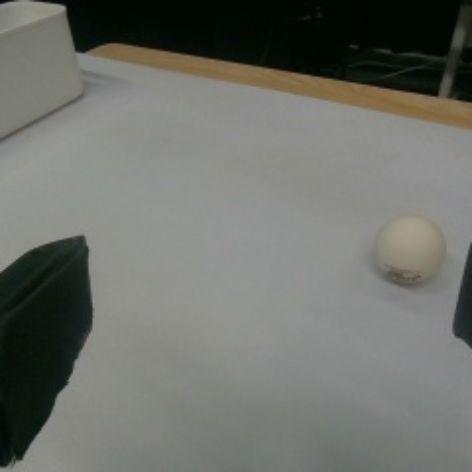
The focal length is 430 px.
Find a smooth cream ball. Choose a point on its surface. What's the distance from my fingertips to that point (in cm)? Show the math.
Where the fingertips would meet: at (263, 260), depth: about 11.2 cm
Smooth cream ball: at (412, 244), depth: about 23.5 cm
Ahead = object depth - fingertip depth = 23.5 - 11.2 = 12.3 cm
Right of the fingertips: about 9.2 cm
Down from the fingertips: about -0.1 cm
Distance = sqrt(ahead^2 + right^2 + down^2) = sqrt(12.3^2 + 9.2^2 + (-0.1)^2) = 15.4 cm
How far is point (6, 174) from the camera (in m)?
0.386
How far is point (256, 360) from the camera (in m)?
0.227
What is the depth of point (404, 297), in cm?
24.9
